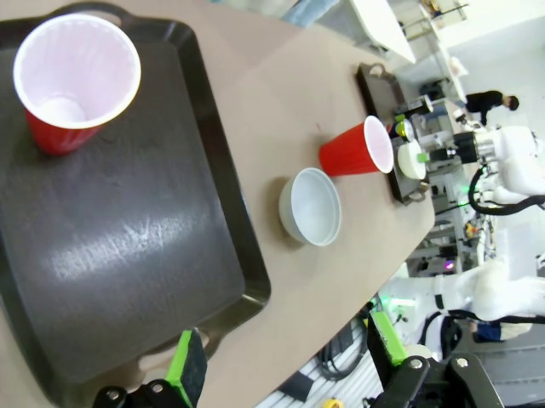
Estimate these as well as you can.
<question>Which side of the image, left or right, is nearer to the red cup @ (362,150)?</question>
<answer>Right</answer>
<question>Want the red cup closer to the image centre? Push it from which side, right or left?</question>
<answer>Right</answer>
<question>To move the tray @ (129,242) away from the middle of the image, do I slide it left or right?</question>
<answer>Left</answer>
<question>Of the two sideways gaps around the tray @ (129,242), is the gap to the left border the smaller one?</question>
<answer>Yes</answer>
